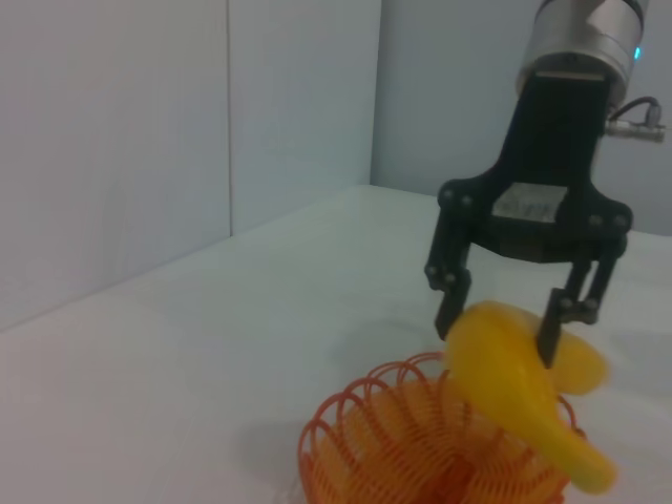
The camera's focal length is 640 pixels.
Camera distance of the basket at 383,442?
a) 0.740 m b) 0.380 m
b

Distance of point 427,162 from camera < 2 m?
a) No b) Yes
b

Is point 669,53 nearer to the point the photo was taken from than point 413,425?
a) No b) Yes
a

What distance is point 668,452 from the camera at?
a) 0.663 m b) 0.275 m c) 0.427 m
c

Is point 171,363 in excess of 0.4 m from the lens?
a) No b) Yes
b

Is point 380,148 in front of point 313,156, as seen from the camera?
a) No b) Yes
a

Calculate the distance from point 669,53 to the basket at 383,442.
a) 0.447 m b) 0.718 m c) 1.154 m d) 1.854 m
b

